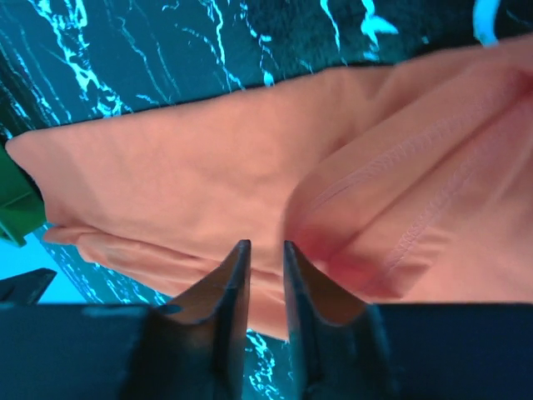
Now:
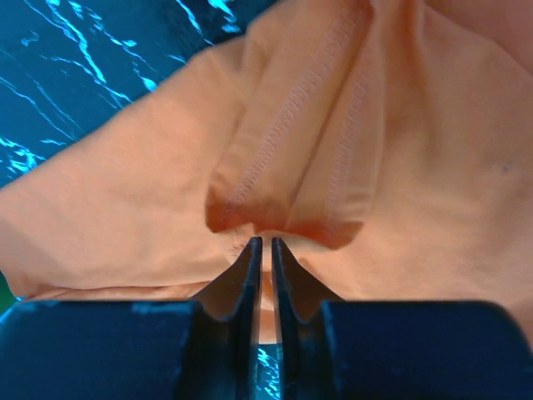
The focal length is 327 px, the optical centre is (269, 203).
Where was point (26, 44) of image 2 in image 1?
[163, 8]
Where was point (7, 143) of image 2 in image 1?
[101, 86]
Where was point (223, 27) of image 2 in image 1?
[364, 53]
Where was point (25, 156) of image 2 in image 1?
[113, 102]
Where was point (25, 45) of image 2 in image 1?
[162, 9]
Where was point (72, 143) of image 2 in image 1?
[167, 106]
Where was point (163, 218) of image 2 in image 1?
[226, 198]
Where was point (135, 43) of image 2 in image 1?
[270, 40]
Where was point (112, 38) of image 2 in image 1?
[251, 29]
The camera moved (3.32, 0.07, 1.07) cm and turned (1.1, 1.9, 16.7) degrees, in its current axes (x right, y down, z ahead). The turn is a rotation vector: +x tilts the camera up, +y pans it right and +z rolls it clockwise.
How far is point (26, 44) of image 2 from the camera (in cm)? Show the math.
In image 1: (163, 8)
Lens distortion: small
With the camera's turn undone = (163, 8) rotated by (-1.1, -1.9, -16.7) degrees = (101, 54)
Disparity in x = 101 - 26 = 75 px
Pixels from centre = 101 - 269 = -168 px
Depth = (focal length × move right - pixels from centre × move ahead) / disparity = (327 × 3.32 - (-168) × 1.07) / 75 = (1085.64 - (-179.76)) / 75 = 1265.4 / 75 = 16.9 cm
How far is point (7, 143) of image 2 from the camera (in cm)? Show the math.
In image 1: (101, 86)
Lens distortion: small
With the camera's turn undone = (101, 86) rotated by (-1.1, -1.9, -16.7) degrees = (62, 146)
Disparity in x = 62 - 7 = 55 px
Pixels from centre = 62 - 269 = -207 px
Depth = (focal length × move right - pixels from centre × move ahead) / disparity = (327 × 3.32 - (-207) × 1.07) / 55 = (1085.64 - (-221.49)) / 55 = 1307.13 / 55 = 23.8 cm
